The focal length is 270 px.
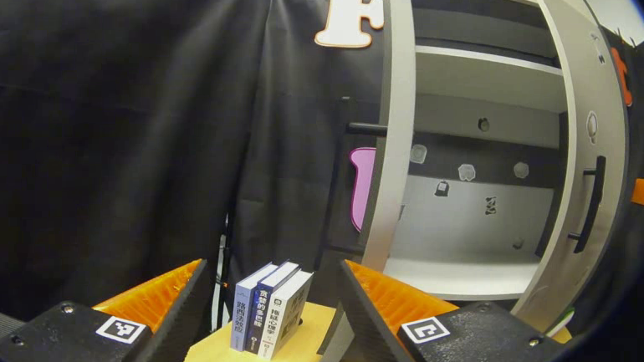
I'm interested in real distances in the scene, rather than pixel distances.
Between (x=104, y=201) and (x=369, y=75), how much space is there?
0.717m

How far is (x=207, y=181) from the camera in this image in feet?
1.943

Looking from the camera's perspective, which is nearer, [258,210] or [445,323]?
[445,323]

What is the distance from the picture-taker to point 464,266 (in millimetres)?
512

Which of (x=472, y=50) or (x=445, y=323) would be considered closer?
(x=445, y=323)

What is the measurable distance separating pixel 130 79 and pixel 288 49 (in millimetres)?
528

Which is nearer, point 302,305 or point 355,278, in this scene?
point 355,278

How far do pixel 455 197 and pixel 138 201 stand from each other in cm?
68.3

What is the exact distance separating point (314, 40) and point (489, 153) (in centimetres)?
61.7

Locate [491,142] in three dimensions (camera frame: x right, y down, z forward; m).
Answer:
(0.420, -0.087, 0.556)

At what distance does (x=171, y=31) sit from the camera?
1.306 ft

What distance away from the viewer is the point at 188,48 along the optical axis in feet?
1.475

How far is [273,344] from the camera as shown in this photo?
0.488 m

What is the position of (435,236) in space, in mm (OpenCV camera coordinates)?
(284, 160, 614)

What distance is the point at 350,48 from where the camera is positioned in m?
0.686

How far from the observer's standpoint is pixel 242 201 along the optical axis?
73.3 centimetres

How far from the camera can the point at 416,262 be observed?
54.6 cm

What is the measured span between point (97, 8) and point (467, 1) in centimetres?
68.6

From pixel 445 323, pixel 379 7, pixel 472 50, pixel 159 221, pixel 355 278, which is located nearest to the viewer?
pixel 445 323

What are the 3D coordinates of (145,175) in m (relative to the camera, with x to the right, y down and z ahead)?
(-0.320, -0.003, 0.415)

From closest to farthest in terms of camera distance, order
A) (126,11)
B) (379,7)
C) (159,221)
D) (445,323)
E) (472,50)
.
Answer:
(445,323) → (126,11) → (159,221) → (472,50) → (379,7)

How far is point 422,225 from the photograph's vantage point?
0.622m

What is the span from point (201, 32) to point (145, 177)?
39.2 cm
